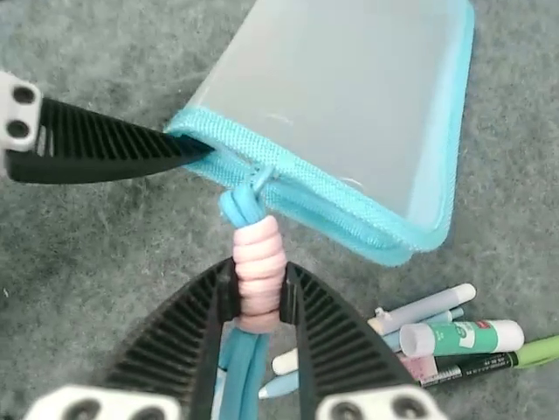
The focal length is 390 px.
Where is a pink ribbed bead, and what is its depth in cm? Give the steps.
Pixel: (258, 249)
Edge pixels: (257, 223), (265, 332)
Span in the image = √((265 − 257)² + (332 − 223)²) = 109 px
Physical span ≈ 3.6 cm
Distance = focal length × physical span ÷ span in the image = 390 × 3.6 ÷ 109 = 12.9 cm
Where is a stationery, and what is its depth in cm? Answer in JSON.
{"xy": [441, 337], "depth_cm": 24.5}
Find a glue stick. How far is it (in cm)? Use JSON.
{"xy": [463, 336], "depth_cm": 24.9}
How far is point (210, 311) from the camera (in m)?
0.11
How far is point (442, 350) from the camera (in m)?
0.24
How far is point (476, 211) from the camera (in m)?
0.28
